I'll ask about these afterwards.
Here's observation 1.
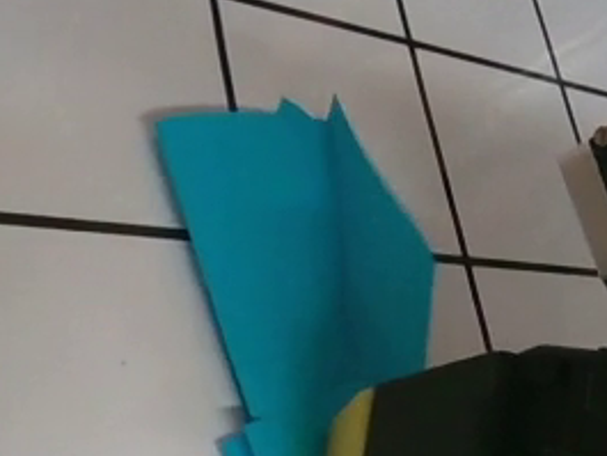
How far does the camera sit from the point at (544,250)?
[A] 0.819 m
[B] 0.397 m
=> B
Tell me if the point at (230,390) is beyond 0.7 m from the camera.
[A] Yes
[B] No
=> B
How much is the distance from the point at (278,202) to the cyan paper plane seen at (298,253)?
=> 0.019 m
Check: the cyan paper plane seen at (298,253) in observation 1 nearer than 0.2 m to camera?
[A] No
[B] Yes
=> A
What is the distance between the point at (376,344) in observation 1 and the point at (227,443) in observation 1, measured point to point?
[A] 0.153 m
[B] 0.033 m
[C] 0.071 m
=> C
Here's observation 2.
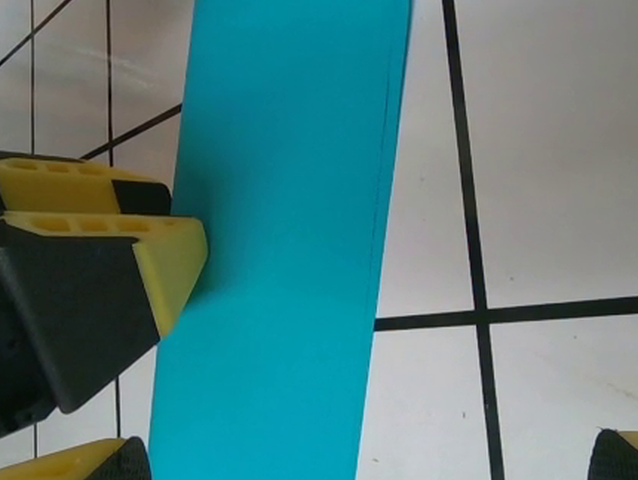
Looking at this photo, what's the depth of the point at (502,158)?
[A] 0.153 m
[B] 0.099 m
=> A
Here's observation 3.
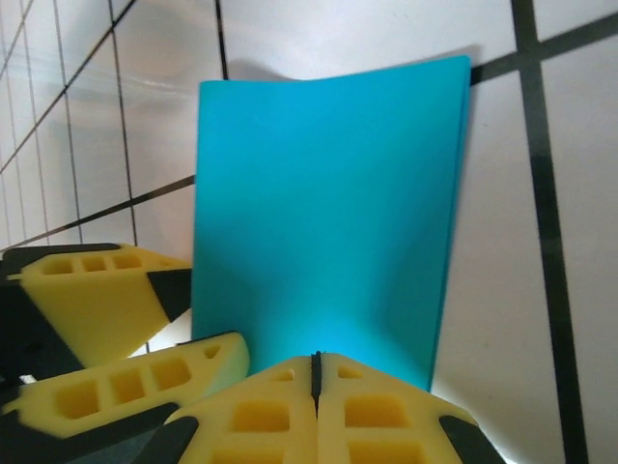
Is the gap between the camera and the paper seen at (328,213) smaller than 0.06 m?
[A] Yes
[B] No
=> B
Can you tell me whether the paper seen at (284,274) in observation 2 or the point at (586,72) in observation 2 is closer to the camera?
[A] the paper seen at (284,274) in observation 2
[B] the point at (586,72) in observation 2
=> B
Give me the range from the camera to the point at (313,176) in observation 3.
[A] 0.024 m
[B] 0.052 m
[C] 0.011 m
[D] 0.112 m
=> D
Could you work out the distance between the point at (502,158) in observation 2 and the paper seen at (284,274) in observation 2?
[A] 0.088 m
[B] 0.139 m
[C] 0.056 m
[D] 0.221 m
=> A
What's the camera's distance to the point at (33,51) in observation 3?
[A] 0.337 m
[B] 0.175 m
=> A
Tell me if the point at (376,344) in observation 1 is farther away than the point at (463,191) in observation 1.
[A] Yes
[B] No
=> B
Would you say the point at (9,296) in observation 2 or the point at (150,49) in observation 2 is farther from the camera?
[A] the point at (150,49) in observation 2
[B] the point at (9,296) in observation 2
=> A
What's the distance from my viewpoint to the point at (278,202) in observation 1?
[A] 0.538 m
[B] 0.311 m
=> B
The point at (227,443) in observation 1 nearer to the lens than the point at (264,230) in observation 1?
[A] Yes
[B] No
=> A
